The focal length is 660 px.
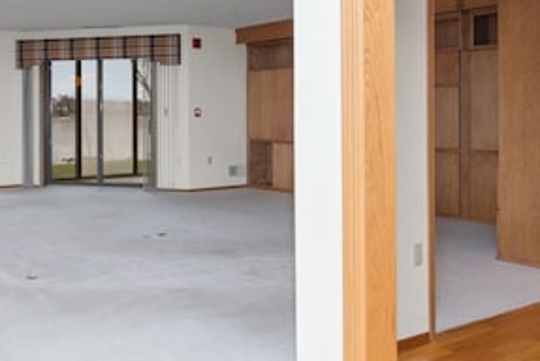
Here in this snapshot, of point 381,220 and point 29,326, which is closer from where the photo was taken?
point 381,220

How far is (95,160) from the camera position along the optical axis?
924 centimetres

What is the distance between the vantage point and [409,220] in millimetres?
3195

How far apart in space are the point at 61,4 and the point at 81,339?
4.54 metres

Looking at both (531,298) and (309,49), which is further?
(531,298)

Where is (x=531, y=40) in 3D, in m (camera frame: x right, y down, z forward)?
(1.69, -0.94, 4.63)

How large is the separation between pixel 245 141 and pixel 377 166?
7754mm

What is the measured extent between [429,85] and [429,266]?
2.78 ft

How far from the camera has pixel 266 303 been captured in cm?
373

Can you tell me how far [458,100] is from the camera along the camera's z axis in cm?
707

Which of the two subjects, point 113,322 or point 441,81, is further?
point 441,81

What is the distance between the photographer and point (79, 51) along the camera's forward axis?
843 centimetres

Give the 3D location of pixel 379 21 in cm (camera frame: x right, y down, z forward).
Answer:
(25, -37, 158)

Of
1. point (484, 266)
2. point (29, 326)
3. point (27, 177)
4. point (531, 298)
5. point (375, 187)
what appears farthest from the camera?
point (27, 177)

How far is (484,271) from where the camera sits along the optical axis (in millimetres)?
4669

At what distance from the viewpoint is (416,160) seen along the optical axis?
3233mm

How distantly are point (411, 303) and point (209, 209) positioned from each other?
416 centimetres

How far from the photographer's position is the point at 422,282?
3.24 meters

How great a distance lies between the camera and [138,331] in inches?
125

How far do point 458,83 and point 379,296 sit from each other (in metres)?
5.80

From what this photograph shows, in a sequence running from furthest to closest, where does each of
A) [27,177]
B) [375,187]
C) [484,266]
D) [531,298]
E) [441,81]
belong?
[27,177]
[441,81]
[484,266]
[531,298]
[375,187]

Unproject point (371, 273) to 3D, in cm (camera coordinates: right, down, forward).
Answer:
(23, 21, 161)

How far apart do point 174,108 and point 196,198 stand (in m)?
1.39
